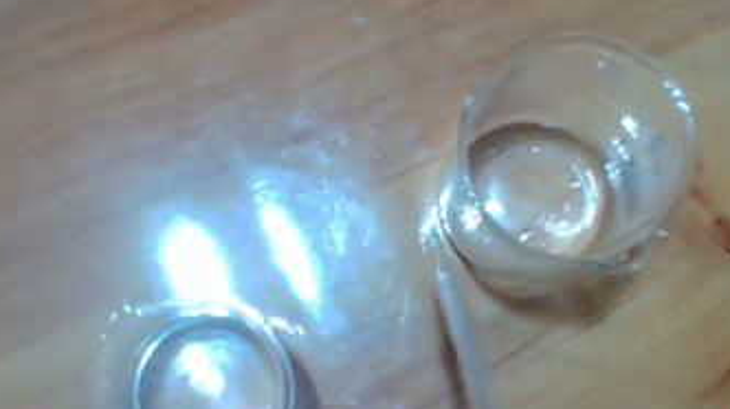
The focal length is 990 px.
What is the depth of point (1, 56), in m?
0.439
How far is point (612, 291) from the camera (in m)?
0.430
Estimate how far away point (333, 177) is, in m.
0.435
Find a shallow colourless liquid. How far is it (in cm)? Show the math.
Position in the image: (537, 170)
Edge pixels: (476, 190), (607, 190)
Size in the image = 607 − 476 = 131 px
Real size ≈ 5.7 cm
Distance = focal length × real size ÷ size in the image = 990 × 5.7 ÷ 131 = 43.1 cm
